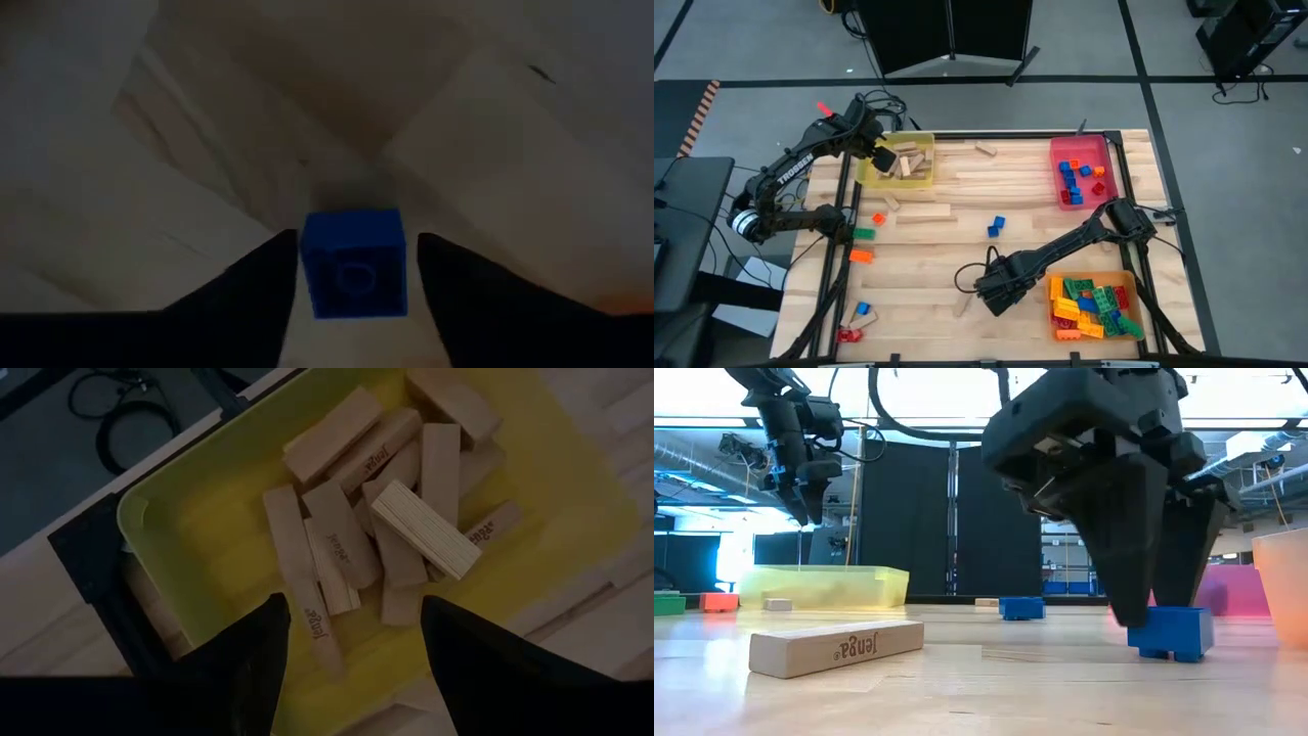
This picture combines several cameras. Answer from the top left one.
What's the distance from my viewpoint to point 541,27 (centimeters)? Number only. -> 8.8
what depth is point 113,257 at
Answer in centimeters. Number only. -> 14.1
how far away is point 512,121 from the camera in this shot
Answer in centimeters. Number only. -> 10.0
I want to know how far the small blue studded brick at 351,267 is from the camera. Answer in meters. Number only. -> 0.106
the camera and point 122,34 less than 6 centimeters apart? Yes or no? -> No.
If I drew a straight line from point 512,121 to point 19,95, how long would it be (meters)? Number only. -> 0.161
